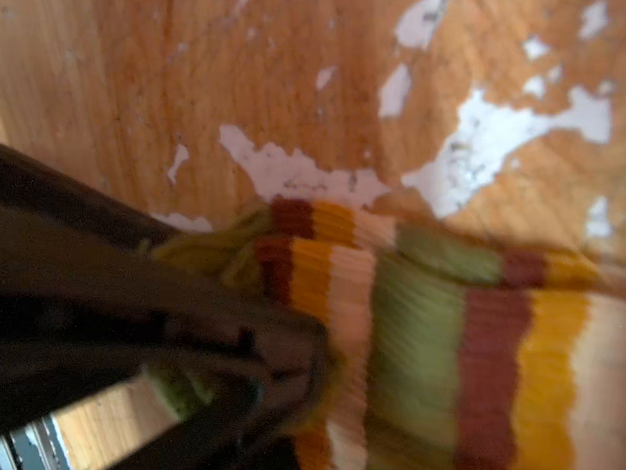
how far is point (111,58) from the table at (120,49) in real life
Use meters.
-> 0.004 meters
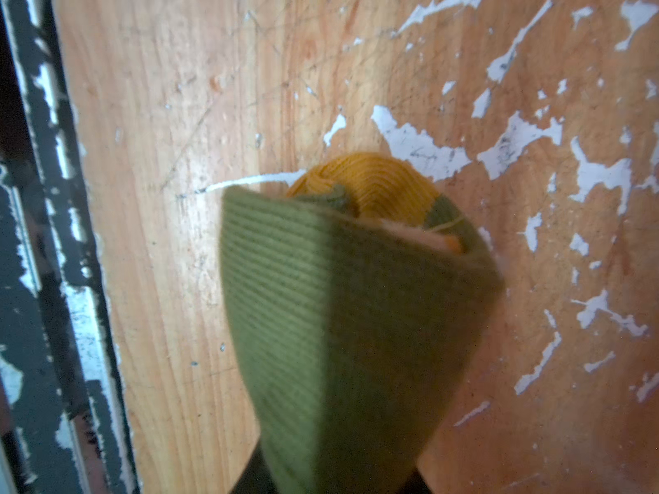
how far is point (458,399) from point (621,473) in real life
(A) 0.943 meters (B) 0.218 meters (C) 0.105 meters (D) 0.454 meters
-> C
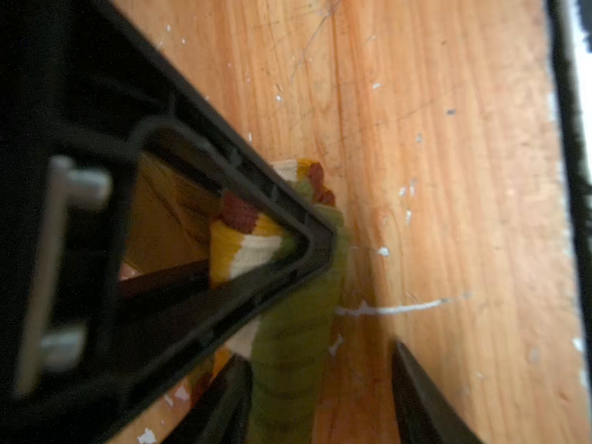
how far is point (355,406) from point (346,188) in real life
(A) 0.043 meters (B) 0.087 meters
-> B
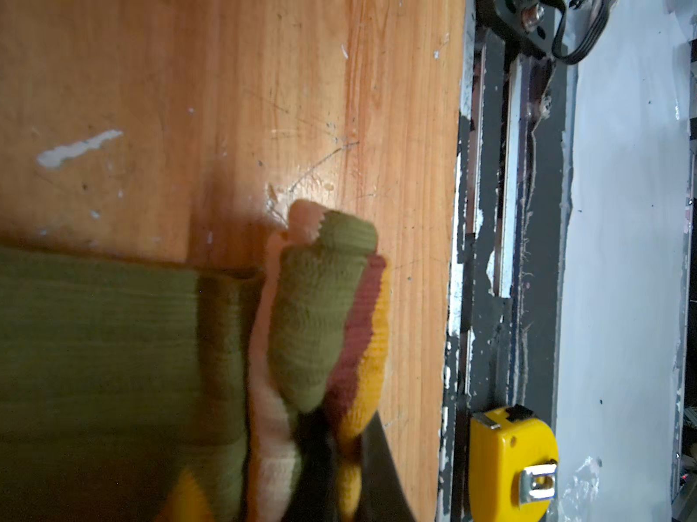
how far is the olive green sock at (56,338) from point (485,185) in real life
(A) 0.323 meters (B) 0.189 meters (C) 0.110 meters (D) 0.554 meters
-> B
